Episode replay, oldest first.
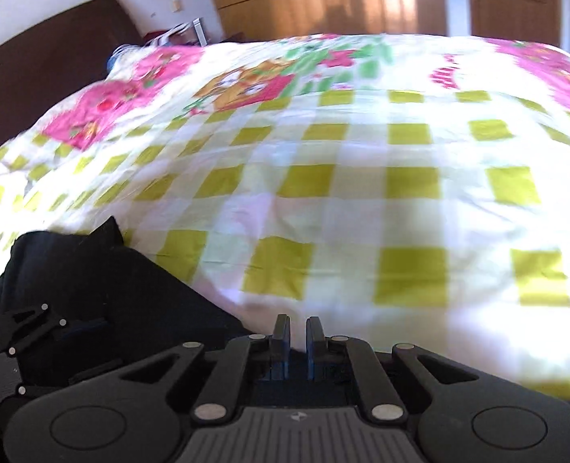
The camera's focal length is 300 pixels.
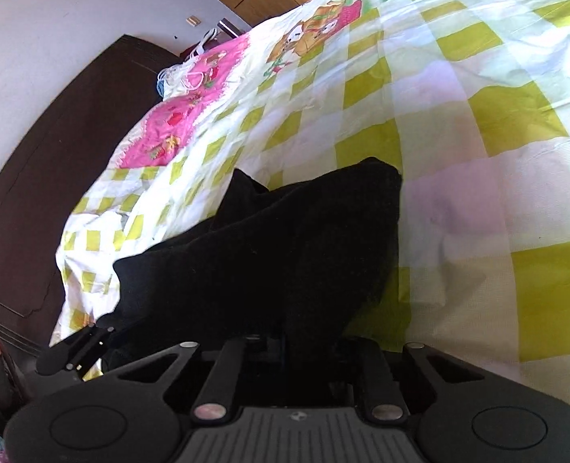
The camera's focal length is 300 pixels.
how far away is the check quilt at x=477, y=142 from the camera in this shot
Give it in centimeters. 13.8
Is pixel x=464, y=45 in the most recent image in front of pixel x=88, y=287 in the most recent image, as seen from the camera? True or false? true
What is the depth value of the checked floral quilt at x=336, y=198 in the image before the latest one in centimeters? 29.1
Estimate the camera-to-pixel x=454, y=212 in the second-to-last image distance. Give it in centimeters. 23.9
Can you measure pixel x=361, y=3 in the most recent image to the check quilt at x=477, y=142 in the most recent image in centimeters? 47.4
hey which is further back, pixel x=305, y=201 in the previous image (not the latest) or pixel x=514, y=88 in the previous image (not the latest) pixel x=514, y=88 in the previous image (not the latest)
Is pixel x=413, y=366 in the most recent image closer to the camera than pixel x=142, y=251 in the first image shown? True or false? true
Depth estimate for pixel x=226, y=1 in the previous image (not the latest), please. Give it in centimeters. 177.7
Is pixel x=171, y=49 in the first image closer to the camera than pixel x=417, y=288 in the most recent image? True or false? false
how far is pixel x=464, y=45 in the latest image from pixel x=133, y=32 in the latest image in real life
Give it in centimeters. 176.3
